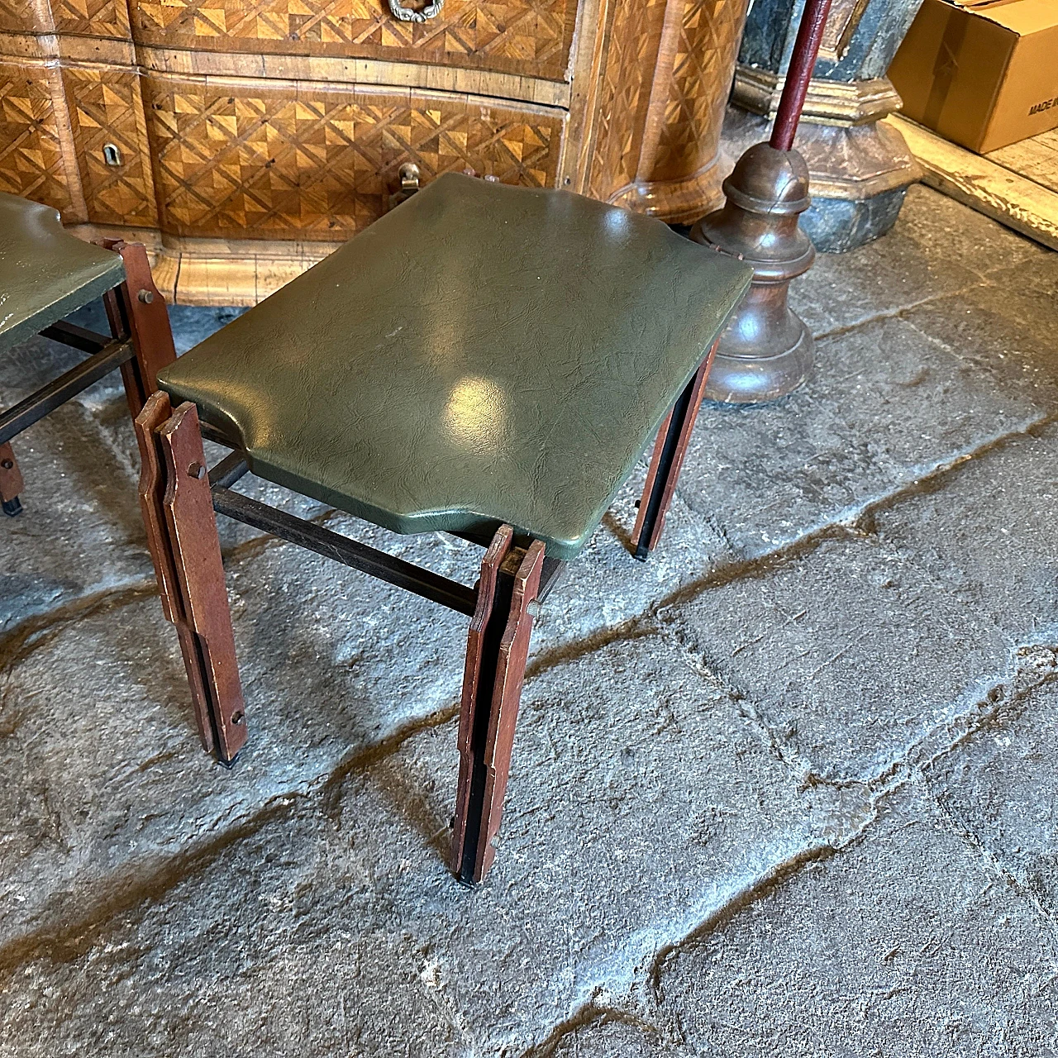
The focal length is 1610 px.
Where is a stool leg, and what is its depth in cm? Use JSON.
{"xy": [189, 569], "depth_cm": 166.5}
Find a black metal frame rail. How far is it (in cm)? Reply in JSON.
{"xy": [343, 545], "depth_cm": 165.4}
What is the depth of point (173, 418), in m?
1.560
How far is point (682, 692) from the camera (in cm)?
207.6
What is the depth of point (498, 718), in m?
1.596
